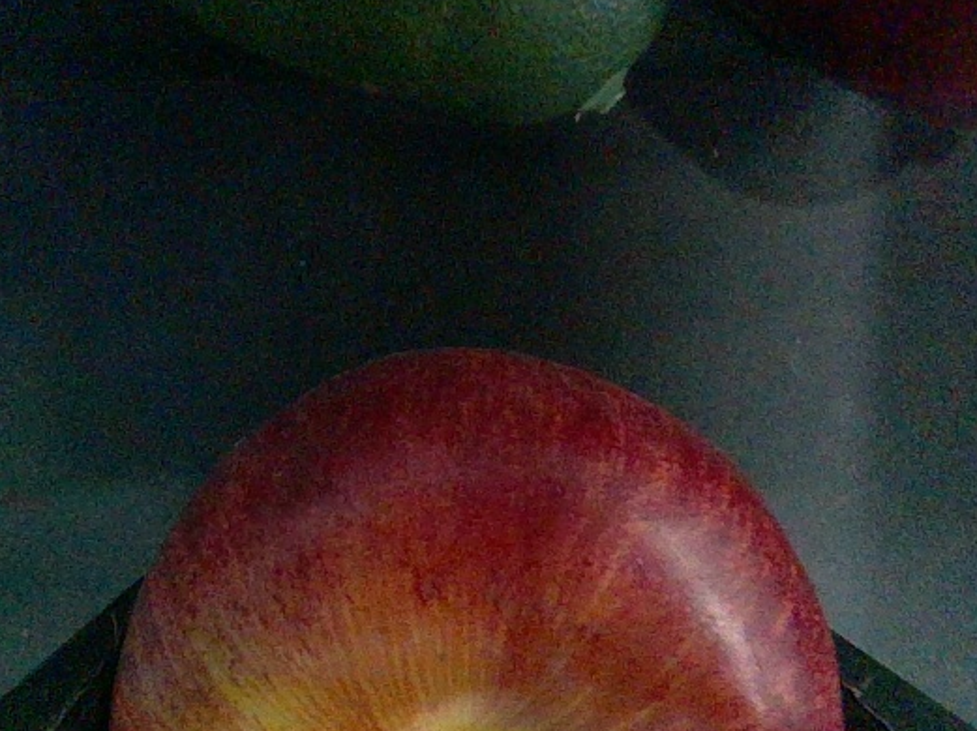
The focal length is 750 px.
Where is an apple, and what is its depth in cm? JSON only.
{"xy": [480, 617], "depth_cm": 6.0}
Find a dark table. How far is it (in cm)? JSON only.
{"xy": [14, 357], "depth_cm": 12.8}
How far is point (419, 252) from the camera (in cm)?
12.8
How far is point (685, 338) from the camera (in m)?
0.129
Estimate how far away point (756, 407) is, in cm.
13.0
